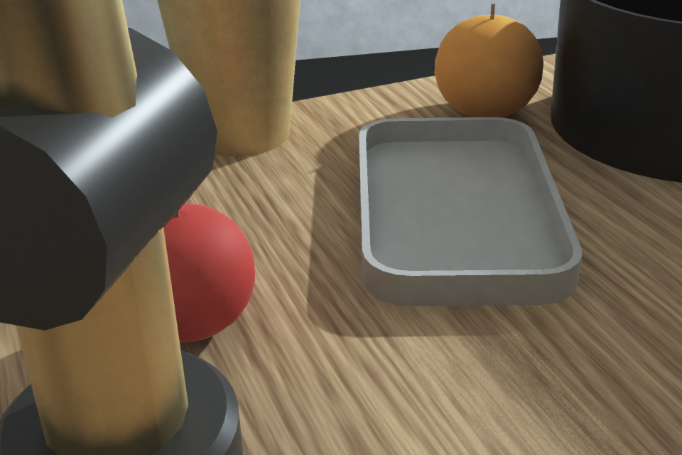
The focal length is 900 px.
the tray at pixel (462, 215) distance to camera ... 19.5 inches
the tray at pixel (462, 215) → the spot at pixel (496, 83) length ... 4.5 inches
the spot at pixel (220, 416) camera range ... 12.5 inches
